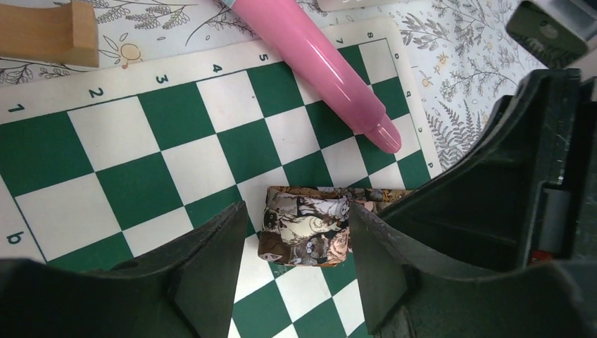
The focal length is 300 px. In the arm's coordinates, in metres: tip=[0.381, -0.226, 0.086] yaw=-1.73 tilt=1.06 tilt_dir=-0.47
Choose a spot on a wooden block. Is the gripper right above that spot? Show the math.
Wooden block: at (46, 34)
Spot straight below the gripper: (247, 208)
Error right in the image ≈ -0.115 m
Error up in the image ≈ 0.089 m
Image right, in the arm's axes = (cos(yaw), sin(yaw)) = (cos(-1.73), sin(-1.73)) = (-0.159, -0.987)
Image up, in the arm's axes = (-sin(yaw), cos(yaw)) = (0.987, -0.159)
Move = error right * image right + error up * image up = -0.115 * (-0.159, -0.987) + 0.089 * (0.987, -0.159) = (0.106, 0.099) m
New position = tip + move = (0.381, -0.226) + (0.106, 0.099) = (0.487, -0.127) m
Distance to move = sqrt(0.106^2 + 0.099^2) = 0.145 m
Lined up (within 0.02 m)? 0.145 >= 0.02, so no
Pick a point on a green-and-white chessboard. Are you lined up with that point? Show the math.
Green-and-white chessboard: at (150, 142)
Spot straight below the gripper: (247, 208)
Error right in the image ≈ -0.063 m
Error up in the image ≈ 0.040 m
Image right, in the arm's axes = (cos(yaw), sin(yaw)) = (cos(-1.73), sin(-1.73)) = (-0.159, -0.987)
Image up, in the arm's axes = (-sin(yaw), cos(yaw)) = (0.987, -0.159)
Move = error right * image right + error up * image up = -0.063 * (-0.159, -0.987) + 0.040 * (0.987, -0.159) = (0.049, 0.056) m
New position = tip + move = (0.381, -0.226) + (0.049, 0.056) = (0.430, -0.170) m
Distance to move = sqrt(0.049^2 + 0.056^2) = 0.074 m
Lined up (within 0.02 m)? 0.074 >= 0.02, so no
